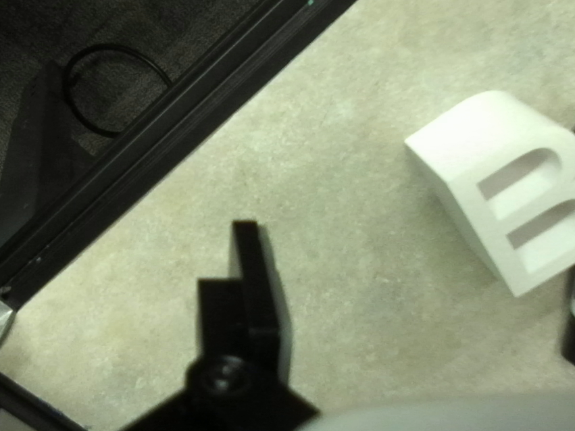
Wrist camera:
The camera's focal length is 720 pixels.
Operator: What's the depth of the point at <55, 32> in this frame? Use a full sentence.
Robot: The point at <55, 32> appears at a camera distance of 117.1cm.
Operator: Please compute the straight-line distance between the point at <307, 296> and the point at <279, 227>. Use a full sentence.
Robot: The segment joining the point at <307, 296> and the point at <279, 227> has a length of 3.8cm.
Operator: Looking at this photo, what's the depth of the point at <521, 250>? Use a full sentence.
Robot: The camera sees the point at <521, 250> at a depth of 29.2cm.
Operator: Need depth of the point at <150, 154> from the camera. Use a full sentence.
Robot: By my estimate, the point at <150, 154> is 28.1cm from the camera.
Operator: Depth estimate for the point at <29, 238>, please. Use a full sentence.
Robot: Looking through the camera, the point at <29, 238> is about 28.8cm away.
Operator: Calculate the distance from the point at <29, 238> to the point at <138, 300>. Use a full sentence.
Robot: The vector from the point at <29, 238> to the point at <138, 300> has a length of 5.3cm.
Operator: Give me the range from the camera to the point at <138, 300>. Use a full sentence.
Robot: Measured from the camera, the point at <138, 300> is 30.4cm away.
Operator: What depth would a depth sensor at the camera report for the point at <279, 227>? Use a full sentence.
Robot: The z-distance from the camera to the point at <279, 227> is 30.4cm.
